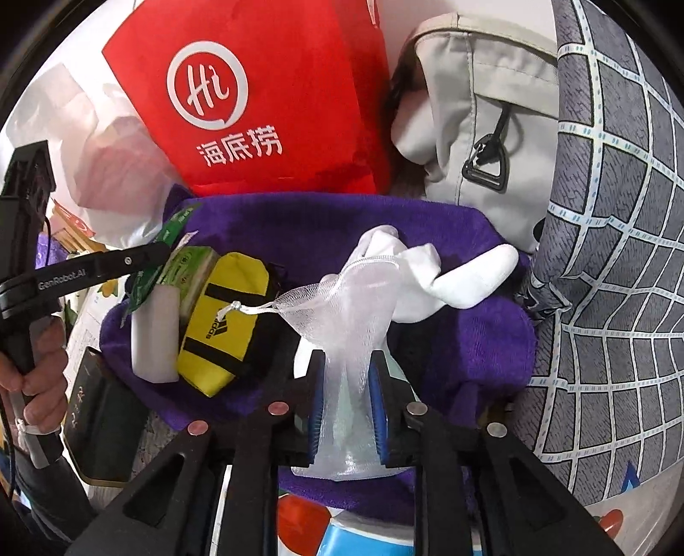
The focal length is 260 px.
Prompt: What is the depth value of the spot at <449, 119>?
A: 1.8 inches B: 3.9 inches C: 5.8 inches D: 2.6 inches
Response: C

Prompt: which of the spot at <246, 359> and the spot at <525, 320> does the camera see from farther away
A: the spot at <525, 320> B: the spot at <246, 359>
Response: B

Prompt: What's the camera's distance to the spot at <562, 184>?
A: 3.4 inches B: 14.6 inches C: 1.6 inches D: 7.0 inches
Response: A

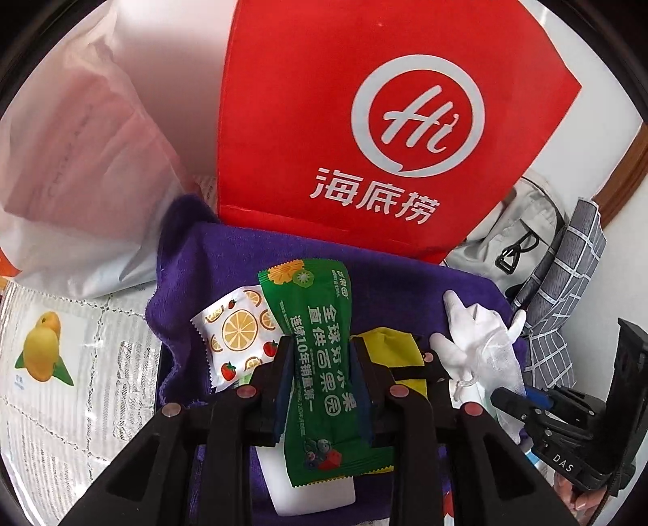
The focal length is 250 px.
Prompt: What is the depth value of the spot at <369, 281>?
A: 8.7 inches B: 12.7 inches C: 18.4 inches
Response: A

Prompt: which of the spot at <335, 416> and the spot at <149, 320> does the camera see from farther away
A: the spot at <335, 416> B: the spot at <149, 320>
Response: B

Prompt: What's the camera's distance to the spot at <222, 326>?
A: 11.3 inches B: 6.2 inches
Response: B

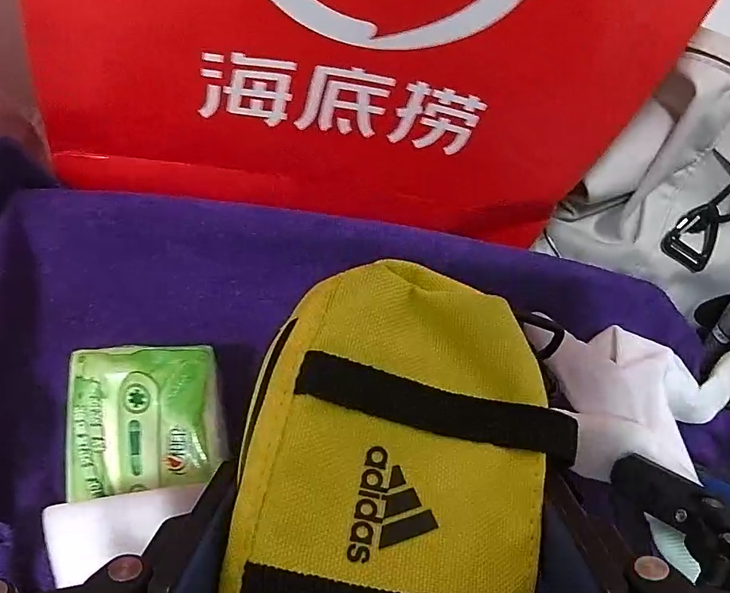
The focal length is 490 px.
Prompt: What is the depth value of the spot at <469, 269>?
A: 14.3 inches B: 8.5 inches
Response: B

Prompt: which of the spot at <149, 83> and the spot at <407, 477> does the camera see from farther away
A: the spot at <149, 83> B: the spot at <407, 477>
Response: A

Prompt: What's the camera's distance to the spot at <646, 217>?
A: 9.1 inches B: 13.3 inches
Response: A

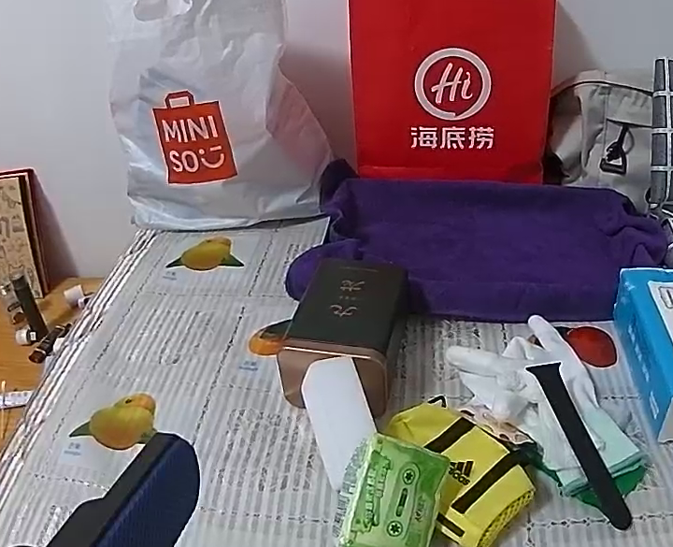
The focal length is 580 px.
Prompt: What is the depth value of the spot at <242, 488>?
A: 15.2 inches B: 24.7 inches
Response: A

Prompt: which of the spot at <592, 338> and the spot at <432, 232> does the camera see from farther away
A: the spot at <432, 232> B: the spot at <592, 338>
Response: A

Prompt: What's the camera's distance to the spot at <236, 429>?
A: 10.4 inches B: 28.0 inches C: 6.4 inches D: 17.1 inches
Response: D

